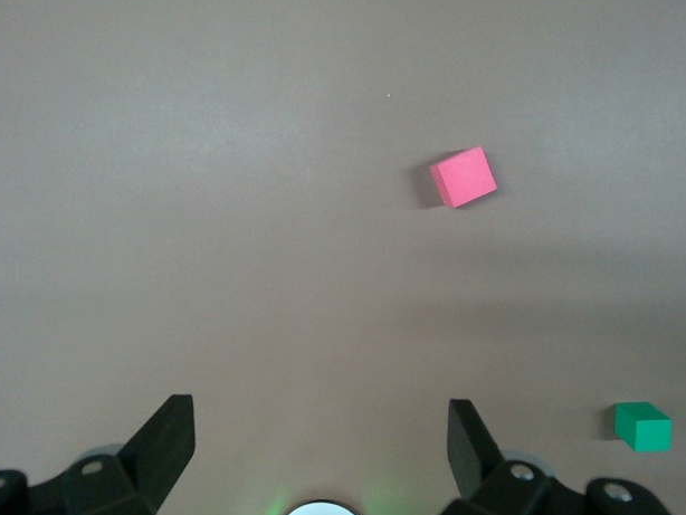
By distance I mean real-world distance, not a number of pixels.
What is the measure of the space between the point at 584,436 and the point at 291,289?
0.511 metres

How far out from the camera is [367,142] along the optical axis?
1.970 feet

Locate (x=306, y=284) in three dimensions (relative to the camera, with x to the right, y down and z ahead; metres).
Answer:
(-0.053, 0.039, 0.639)

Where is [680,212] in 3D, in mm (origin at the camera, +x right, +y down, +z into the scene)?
(478, -63, 601)

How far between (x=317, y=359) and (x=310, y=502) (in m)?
0.249

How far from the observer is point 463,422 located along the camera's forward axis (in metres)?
0.132

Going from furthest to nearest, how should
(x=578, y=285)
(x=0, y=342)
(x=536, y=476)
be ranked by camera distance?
(x=0, y=342) → (x=578, y=285) → (x=536, y=476)

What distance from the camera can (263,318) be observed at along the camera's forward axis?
0.651m

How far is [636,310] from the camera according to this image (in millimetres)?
628

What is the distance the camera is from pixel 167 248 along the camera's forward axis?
638mm

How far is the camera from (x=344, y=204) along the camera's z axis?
0.617 m

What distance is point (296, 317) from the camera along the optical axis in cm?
64.9

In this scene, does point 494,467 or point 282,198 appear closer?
point 494,467

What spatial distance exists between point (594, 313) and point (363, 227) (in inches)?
14.38

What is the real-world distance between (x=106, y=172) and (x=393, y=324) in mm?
470

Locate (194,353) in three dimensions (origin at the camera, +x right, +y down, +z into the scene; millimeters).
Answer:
(-227, 148, 665)

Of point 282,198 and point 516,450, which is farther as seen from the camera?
point 516,450

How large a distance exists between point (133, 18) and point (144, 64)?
0.059 meters

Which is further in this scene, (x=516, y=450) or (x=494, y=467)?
(x=516, y=450)

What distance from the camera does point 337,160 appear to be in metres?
0.606

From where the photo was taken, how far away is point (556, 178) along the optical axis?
599 mm

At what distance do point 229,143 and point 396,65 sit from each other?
0.252m

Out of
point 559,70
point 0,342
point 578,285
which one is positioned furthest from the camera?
point 0,342
